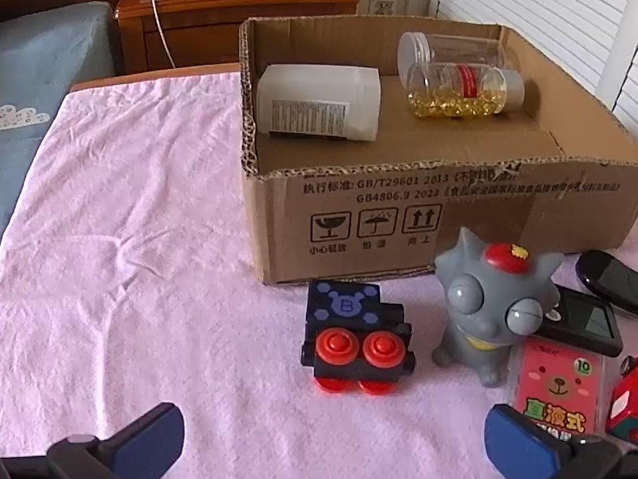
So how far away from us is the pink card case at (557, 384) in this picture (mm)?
233 mm.
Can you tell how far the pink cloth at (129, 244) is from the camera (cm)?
28.7 cm.
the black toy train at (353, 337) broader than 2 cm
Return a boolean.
True
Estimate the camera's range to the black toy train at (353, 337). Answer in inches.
8.8 in.
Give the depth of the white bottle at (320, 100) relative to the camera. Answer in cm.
31.0 cm.
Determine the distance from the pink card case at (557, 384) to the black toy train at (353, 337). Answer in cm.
10.9 cm.
